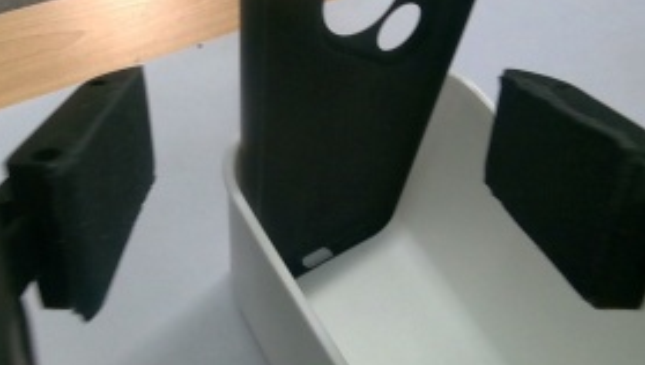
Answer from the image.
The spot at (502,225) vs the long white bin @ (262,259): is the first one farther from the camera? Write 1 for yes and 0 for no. 1
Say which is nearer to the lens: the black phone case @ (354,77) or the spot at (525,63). The black phone case @ (354,77) is nearer.
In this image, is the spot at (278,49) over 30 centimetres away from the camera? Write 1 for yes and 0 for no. 0
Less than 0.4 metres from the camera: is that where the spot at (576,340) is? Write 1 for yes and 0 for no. 1
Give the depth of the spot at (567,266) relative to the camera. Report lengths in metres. I'd say 0.095 metres.
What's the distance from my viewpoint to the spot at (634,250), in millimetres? Looks like 85 millimetres.
